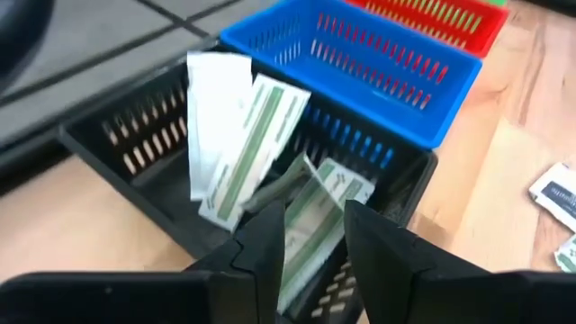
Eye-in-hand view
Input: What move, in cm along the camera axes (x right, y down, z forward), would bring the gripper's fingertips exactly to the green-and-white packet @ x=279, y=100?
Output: (-1.6, -5.7, 6.2)
